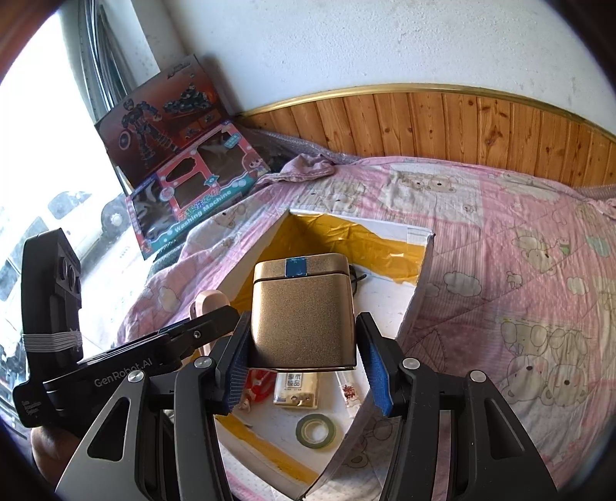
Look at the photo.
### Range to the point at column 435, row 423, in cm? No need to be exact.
About 5 cm from the camera.

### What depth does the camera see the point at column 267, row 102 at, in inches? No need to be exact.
Maybe 27 in.

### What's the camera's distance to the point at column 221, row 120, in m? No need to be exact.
That's 0.73 m.

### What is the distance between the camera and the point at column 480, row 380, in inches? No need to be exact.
It's about 2 in away.

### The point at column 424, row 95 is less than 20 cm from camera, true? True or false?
false

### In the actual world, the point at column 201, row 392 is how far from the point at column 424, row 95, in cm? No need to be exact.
About 67 cm apart.

